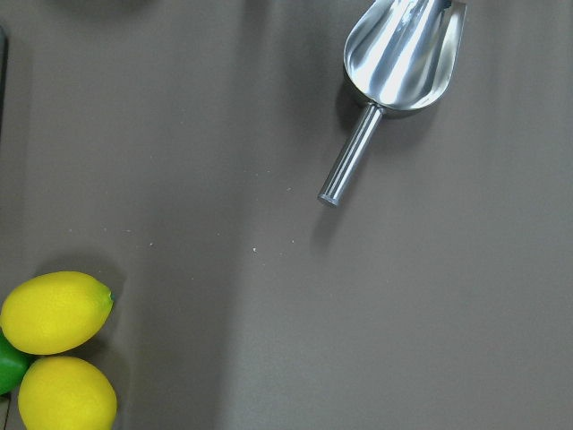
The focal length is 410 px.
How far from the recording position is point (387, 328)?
1.268 feet

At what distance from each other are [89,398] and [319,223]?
0.243 meters

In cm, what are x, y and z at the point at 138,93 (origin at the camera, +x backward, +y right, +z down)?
(-39.7, -14.3, -11.5)

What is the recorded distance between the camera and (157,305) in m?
0.388

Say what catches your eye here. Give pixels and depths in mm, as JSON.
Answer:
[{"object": "scoop", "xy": [403, 55], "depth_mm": 376}]

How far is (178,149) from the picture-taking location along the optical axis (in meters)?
0.395

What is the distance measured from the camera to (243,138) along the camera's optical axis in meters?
0.395

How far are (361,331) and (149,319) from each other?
0.198 m

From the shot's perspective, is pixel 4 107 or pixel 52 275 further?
pixel 4 107

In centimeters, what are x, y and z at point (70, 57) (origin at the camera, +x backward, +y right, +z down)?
(-39.9, -21.0, -15.1)

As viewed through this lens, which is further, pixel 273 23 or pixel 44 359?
pixel 273 23

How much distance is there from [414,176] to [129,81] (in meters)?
0.288

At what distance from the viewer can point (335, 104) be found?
1.301 feet

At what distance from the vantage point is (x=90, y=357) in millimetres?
385

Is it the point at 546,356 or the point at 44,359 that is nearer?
the point at 44,359

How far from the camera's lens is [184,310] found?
0.387 metres

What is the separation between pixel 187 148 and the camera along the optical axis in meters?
0.395

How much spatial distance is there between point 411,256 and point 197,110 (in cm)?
24.7
